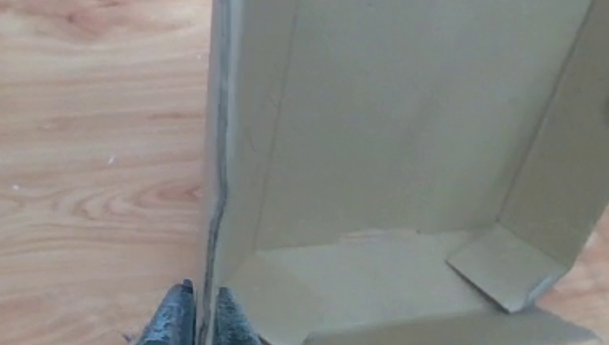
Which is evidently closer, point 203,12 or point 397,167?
point 397,167

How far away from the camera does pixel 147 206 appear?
0.43m

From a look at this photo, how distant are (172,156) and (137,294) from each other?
0.11m

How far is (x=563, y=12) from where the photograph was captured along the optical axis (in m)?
0.40

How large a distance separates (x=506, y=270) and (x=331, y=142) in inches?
6.21

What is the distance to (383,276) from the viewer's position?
0.44 meters

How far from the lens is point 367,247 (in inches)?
17.80

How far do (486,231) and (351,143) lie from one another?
0.459 ft

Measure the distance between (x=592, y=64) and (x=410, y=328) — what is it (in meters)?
0.18

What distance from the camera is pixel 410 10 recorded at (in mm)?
361

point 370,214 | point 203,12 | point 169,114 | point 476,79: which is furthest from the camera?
point 203,12

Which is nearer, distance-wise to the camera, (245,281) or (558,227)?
(245,281)

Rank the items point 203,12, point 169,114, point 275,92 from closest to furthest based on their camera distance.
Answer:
point 275,92 < point 169,114 < point 203,12

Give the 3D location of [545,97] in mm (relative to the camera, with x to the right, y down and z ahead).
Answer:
(139, -43, 435)

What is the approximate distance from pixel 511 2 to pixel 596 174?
0.402 ft

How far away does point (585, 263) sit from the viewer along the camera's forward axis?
1.675 feet

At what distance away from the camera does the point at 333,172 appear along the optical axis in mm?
409

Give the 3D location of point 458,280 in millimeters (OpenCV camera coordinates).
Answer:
(97, 70, 460)

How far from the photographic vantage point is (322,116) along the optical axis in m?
0.38

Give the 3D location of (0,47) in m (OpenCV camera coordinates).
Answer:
(-0.217, -0.090, 0.478)

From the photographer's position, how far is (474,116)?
423 mm

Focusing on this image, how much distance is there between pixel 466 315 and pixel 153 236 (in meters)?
0.20

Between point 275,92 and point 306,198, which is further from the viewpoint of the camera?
point 306,198
